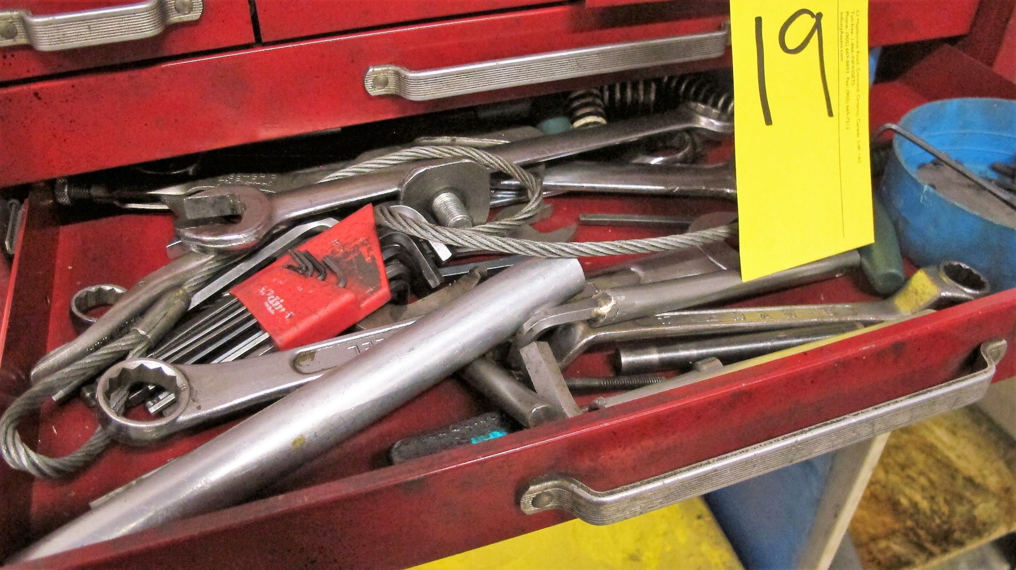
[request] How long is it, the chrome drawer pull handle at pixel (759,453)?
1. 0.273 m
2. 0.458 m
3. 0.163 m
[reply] 1.
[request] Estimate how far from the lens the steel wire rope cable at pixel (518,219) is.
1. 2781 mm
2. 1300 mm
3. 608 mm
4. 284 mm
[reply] 3.
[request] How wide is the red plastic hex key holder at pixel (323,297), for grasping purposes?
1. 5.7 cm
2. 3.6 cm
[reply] 1.
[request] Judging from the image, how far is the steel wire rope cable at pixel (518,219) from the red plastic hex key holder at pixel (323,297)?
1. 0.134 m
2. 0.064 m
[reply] 1.
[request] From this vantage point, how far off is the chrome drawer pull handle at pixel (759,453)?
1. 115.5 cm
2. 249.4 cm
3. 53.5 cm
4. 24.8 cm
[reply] 3.
